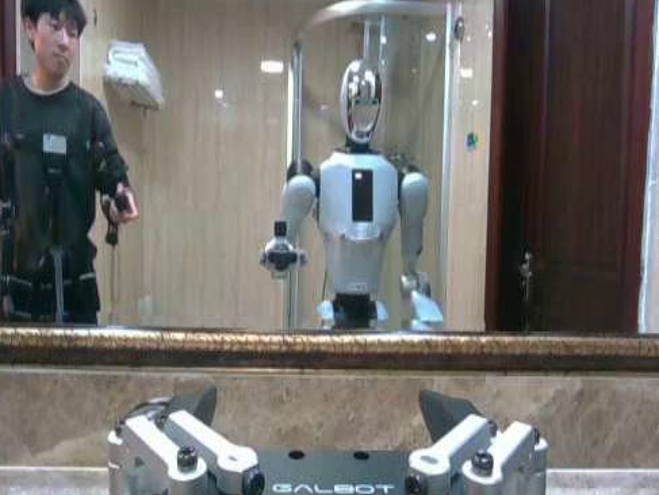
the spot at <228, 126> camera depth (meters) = 2.4
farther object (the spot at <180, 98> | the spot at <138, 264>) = spot at <180, 98>
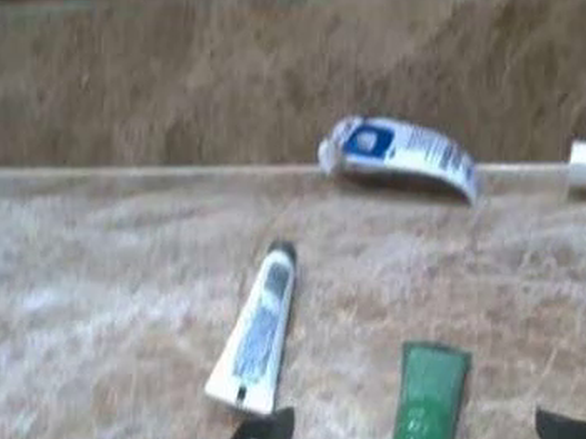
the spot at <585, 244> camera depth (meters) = 0.4
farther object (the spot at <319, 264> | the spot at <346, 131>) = spot at <346, 131>
